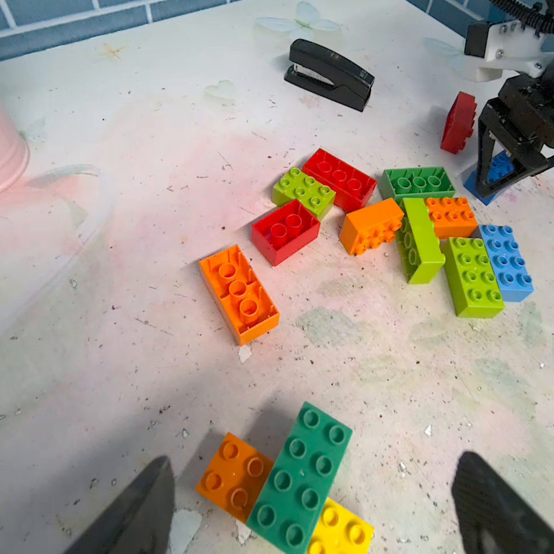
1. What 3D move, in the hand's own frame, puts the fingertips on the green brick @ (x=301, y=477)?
left 0.007 m, down 0.099 m, forward 0.060 m
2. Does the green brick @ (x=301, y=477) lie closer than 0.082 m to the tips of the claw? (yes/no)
no
